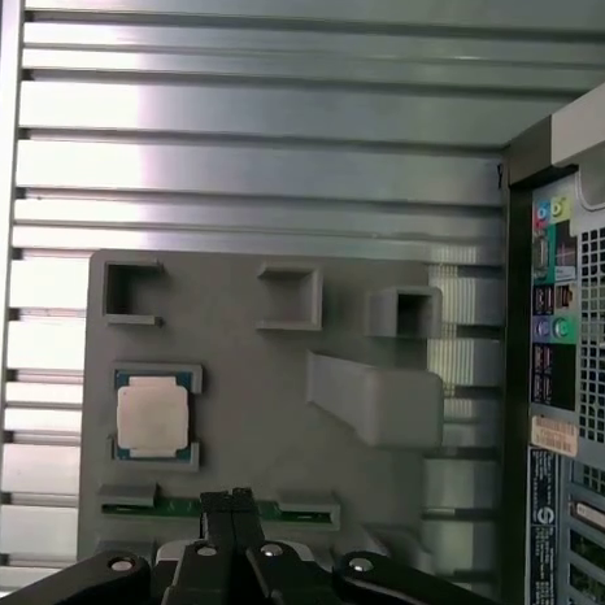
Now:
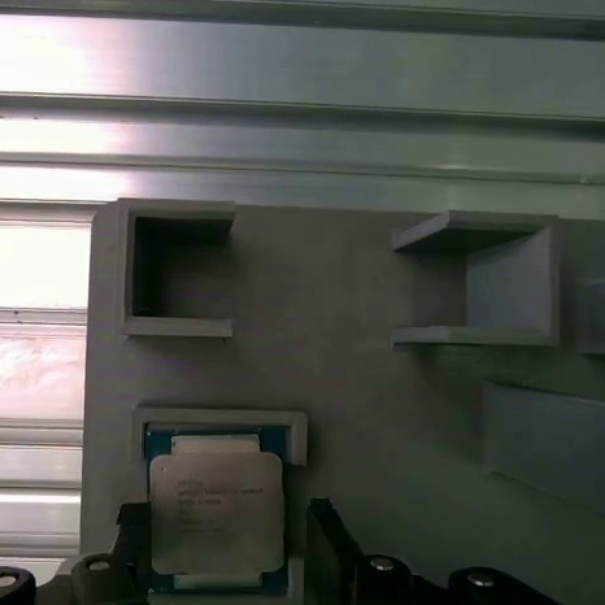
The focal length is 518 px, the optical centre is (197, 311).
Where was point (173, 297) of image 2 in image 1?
[136, 301]
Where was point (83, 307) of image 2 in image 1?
[84, 308]
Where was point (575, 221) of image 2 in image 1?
[364, 260]
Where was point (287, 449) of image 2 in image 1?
[191, 385]
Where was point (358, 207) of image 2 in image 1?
[241, 251]
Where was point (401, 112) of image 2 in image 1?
[267, 196]
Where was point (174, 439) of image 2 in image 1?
[131, 378]
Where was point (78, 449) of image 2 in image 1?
[80, 386]
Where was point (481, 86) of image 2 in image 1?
[314, 180]
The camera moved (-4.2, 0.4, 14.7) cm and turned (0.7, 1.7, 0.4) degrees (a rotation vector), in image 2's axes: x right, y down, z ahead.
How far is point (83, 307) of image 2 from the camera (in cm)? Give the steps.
In image 1: (84, 308)
Lens distortion: small
With the camera's turn undone = (84, 308) rotated by (-0.7, -1.7, -0.4) degrees = (68, 315)
Shift in x = 68 − 83 = -15 px
Pixels from centre = 68 − 197 = -129 px
Depth = (focal length × move right − pixels from centre × move ahead) ÷ shift = (518 × (-4.2) − (-129) × 14.7) ÷ (-15) = (-2175.6 − (-1896.3)) ÷ (-15) = -279.3 ÷ (-15) = 18.6 cm
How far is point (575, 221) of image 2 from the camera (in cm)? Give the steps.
In image 1: (364, 260)
Lens distortion: too large to triangulate
Depth by eye ≈ 18.8 cm
